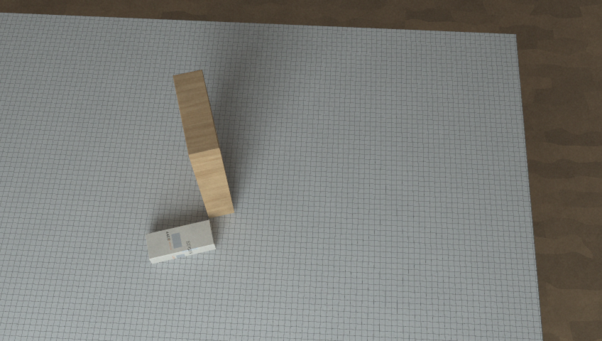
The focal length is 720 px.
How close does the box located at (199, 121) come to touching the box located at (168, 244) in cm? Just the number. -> 1.1
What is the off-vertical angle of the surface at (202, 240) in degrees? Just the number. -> 90
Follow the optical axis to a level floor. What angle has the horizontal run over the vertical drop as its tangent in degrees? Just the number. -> 25
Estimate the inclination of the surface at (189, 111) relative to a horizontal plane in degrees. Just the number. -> 0
